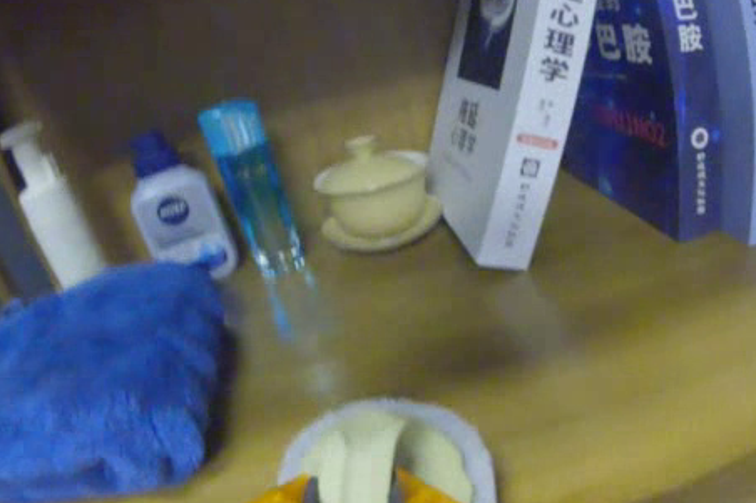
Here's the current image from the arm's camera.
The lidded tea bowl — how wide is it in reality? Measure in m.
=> About 0.073m.
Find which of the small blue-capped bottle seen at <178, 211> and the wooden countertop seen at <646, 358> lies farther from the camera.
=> The farther one is the small blue-capped bottle.
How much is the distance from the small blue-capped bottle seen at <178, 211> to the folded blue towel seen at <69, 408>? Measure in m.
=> 0.216m
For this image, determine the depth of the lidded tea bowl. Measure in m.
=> It's about 0.347m away.
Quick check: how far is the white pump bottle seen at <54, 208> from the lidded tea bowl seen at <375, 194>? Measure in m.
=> Best guess: 0.237m.
